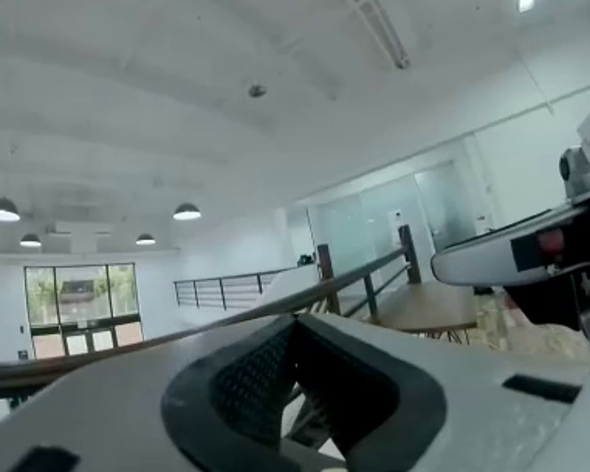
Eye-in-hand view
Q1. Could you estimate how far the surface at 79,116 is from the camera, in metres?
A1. 2.56 m

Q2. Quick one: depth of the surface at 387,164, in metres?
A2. 3.26 m

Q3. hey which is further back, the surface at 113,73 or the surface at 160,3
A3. the surface at 113,73

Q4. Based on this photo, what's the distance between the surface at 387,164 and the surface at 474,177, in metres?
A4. 2.24 m

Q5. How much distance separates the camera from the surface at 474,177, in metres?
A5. 3.87 m

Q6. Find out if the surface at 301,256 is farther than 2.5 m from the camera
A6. yep

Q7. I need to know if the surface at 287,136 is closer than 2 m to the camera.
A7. nope

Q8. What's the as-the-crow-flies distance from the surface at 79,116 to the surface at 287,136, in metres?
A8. 3.64 m

